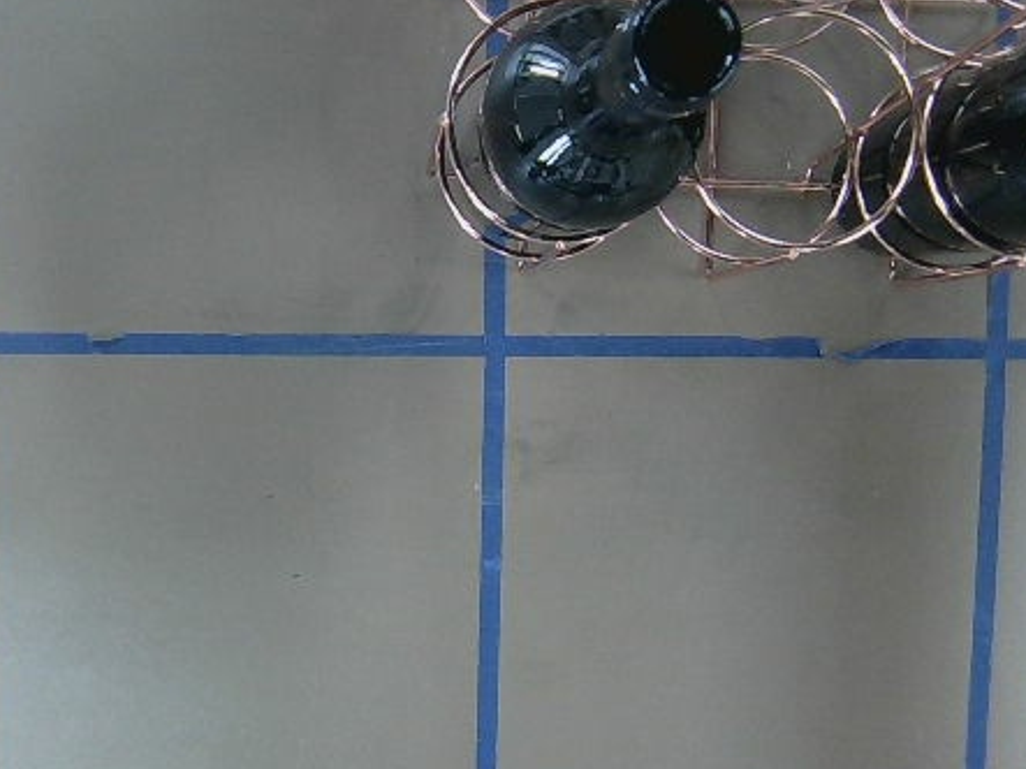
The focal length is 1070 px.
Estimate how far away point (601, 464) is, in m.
0.509
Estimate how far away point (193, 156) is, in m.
0.496
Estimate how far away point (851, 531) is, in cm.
51.2
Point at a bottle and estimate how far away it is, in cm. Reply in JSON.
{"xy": [598, 91], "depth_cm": 29.1}
